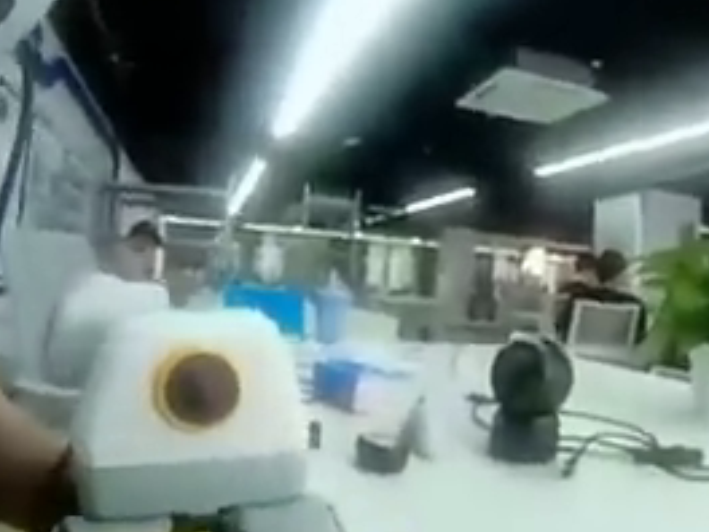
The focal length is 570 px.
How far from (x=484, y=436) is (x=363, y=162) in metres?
5.18

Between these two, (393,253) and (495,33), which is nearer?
(495,33)

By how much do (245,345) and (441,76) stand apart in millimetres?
4277

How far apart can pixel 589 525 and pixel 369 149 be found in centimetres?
549.7

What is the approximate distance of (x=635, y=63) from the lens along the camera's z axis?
3.32 metres

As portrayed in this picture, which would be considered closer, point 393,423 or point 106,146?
point 393,423

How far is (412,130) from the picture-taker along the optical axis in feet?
17.25

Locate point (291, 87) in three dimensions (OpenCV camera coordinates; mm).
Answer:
(-486, -1409, 4305)

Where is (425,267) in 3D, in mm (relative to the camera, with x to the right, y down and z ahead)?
(693, 13, 5495)

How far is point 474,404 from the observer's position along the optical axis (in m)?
0.86

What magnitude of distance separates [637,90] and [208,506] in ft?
14.23

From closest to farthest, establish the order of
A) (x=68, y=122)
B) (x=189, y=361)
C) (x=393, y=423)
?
(x=189, y=361) → (x=393, y=423) → (x=68, y=122)

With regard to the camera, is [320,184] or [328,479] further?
[320,184]

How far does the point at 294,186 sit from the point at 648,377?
4933mm

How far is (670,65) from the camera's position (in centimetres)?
322.4

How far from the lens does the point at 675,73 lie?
10.830 ft

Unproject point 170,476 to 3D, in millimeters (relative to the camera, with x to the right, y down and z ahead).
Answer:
(-55, 64, 157)

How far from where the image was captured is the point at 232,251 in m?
5.50

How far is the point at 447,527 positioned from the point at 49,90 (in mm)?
3878

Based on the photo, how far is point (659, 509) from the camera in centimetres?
42.6

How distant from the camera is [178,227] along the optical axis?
5.32 metres

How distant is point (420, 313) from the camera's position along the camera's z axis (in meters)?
5.46

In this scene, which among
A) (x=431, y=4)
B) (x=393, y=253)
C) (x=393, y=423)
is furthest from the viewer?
(x=393, y=253)
